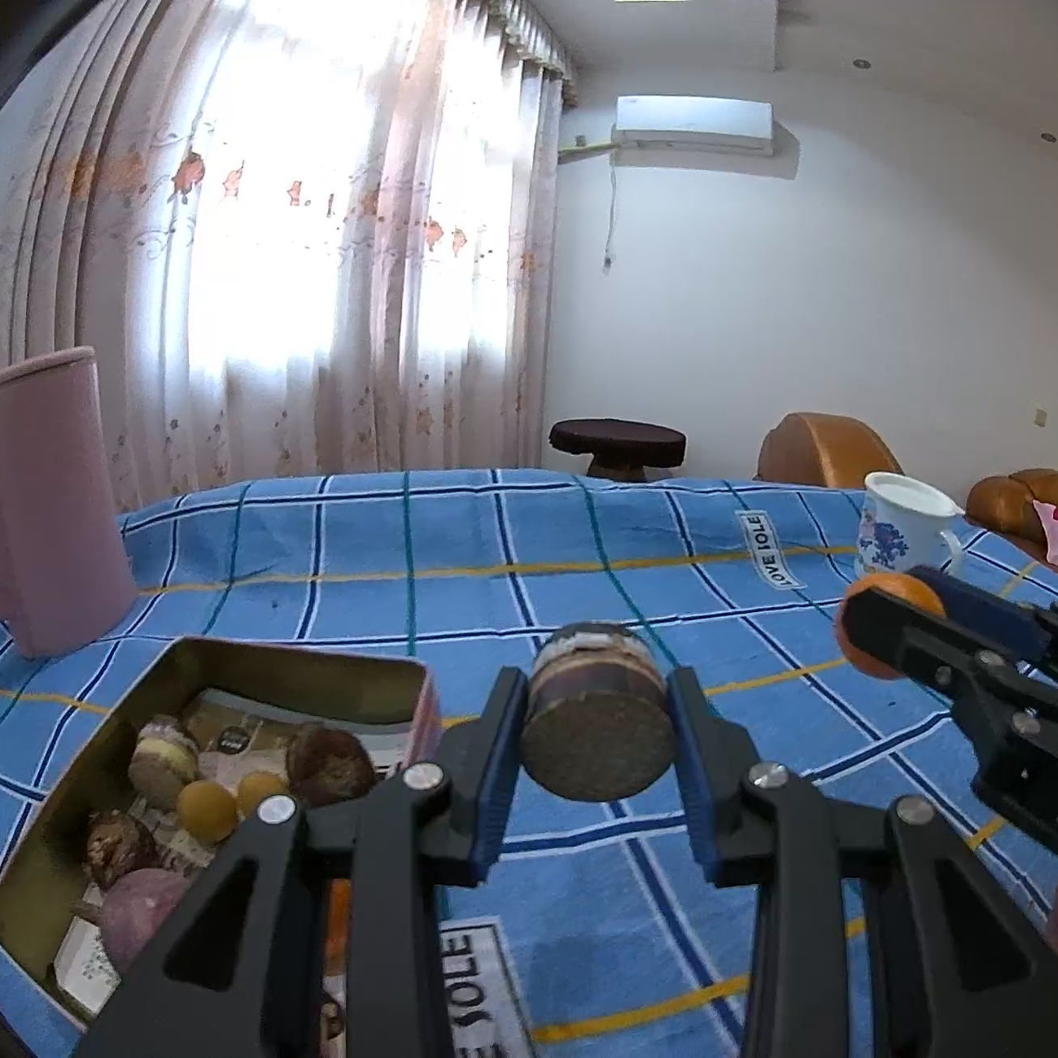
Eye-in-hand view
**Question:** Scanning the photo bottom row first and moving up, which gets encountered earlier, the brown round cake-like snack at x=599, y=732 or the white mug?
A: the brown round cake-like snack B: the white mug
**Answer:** A

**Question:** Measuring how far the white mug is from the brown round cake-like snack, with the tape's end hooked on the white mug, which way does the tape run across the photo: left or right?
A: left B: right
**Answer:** A

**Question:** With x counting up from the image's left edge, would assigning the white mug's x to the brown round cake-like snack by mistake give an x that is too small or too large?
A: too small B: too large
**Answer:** B

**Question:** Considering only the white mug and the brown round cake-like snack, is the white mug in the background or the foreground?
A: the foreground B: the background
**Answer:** B

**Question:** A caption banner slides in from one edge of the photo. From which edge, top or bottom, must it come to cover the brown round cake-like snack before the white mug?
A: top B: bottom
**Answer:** B

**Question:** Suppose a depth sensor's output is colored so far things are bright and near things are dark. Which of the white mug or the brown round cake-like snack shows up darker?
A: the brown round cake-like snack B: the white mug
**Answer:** A

